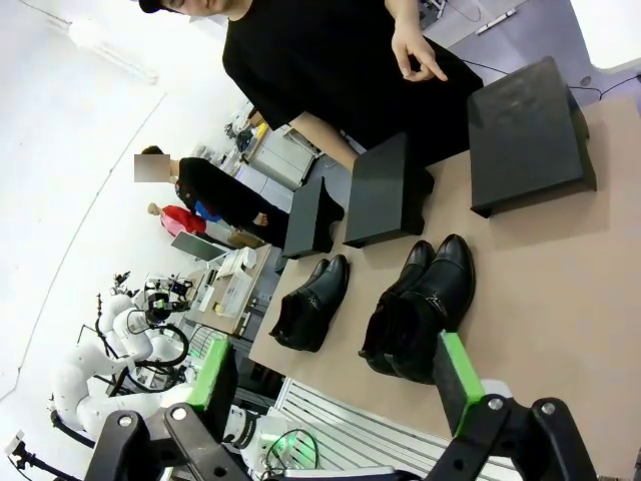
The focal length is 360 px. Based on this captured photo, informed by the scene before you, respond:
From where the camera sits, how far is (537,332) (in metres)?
0.434

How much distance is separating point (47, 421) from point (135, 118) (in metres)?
4.718

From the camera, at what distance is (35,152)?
409.4 centimetres

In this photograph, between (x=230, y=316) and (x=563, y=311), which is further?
(x=230, y=316)

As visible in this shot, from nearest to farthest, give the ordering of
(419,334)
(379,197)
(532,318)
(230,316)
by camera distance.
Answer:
(532,318) < (419,334) < (379,197) < (230,316)

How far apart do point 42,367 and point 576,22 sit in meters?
6.554

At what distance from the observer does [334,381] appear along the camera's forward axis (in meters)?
0.772

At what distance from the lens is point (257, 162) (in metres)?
4.409

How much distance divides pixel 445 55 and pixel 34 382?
5.511 meters

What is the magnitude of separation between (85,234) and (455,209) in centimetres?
520.8

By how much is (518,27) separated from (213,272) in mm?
3179

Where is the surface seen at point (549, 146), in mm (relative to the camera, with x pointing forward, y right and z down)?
(462, 347, -153)

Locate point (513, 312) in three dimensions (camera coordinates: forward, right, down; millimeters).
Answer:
(487, 288, 97)

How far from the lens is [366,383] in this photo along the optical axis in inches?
26.86

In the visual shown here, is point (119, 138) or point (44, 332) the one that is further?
point (119, 138)

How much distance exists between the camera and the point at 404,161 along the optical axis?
780mm

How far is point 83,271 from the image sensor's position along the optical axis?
4325mm

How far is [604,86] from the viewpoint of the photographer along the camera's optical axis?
129.4 cm

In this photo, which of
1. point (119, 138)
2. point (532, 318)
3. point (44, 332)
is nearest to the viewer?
point (532, 318)

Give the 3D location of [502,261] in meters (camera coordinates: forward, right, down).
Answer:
(0.550, 0.299, 0.022)

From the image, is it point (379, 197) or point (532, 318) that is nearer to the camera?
point (532, 318)

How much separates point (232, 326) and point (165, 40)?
4810mm

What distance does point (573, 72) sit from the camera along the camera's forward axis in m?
1.510
